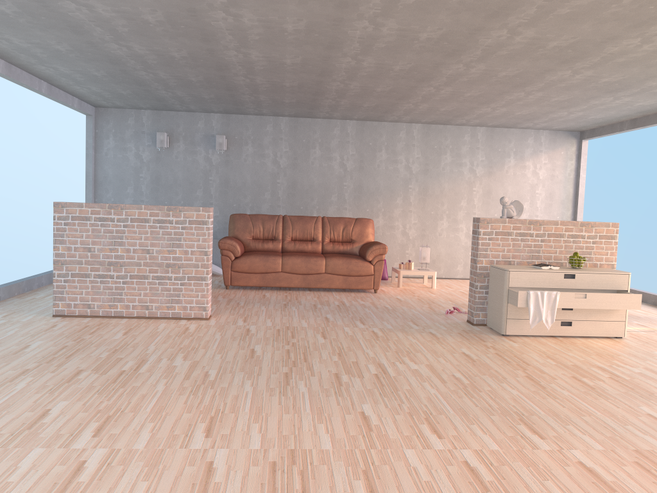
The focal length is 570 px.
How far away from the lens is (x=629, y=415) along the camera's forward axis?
3.21 meters

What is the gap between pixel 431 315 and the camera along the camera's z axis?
6023 mm

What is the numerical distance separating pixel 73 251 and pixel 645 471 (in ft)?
15.4

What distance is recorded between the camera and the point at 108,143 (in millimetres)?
8685

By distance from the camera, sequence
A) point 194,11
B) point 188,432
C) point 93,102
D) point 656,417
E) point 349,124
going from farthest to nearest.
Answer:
point 349,124
point 93,102
point 194,11
point 656,417
point 188,432

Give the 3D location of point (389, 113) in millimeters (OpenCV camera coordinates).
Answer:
(877, -1907, 8148)

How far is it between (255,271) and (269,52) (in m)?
2.99

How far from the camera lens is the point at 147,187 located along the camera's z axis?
28.8 ft

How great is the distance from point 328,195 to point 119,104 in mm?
3362

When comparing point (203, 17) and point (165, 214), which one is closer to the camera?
point (203, 17)

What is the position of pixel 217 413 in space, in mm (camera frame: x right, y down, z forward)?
(-589, 881, 3010)

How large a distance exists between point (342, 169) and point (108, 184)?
3.62 m

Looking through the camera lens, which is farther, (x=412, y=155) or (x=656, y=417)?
(x=412, y=155)

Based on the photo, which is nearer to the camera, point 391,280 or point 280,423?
point 280,423

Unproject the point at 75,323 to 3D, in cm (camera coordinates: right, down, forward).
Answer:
(-222, 68, 499)

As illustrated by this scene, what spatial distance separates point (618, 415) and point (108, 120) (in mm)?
7926

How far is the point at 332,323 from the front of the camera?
5.43 m

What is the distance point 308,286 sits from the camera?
733 centimetres

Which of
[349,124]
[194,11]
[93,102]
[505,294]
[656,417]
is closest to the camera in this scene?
[656,417]

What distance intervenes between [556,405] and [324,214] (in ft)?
19.8

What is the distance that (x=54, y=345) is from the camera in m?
4.24

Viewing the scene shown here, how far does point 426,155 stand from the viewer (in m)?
9.09

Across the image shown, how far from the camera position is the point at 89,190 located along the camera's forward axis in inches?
340
